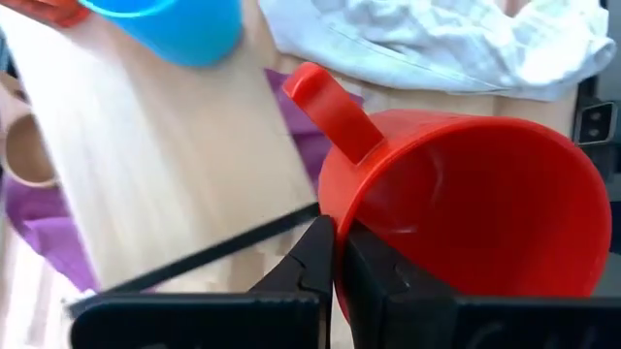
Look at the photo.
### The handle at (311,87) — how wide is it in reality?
~0.012 meters

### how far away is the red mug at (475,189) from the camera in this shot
~0.141 meters

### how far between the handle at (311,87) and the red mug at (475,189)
~0.096 meters

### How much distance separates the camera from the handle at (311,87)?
~0.088 meters

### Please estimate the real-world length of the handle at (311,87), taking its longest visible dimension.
~0.032 meters

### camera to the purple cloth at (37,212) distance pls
~0.406 meters

